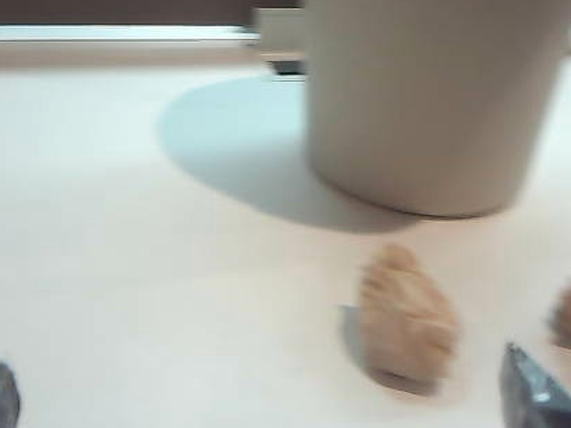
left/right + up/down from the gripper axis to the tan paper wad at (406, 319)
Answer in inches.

Right by 2.1 in / down by 6.3 in.

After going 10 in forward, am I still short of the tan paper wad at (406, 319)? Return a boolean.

False

